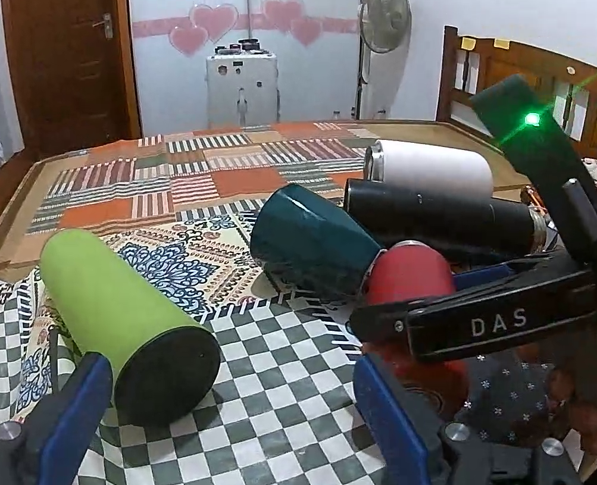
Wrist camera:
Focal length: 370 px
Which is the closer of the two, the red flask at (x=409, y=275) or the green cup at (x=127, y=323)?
The green cup, it seems.
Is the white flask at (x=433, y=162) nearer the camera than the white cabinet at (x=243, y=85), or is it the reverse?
The white flask, it seems.
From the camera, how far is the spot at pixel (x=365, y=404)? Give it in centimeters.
The spot at pixel (x=365, y=404) sits about 11.2cm away.
